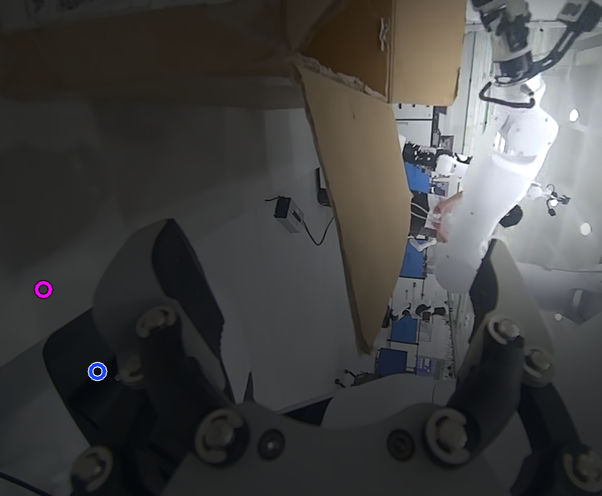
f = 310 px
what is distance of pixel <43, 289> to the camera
19.3 cm
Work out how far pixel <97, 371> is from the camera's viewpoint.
63.6 cm
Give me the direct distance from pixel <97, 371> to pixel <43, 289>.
54.6 cm
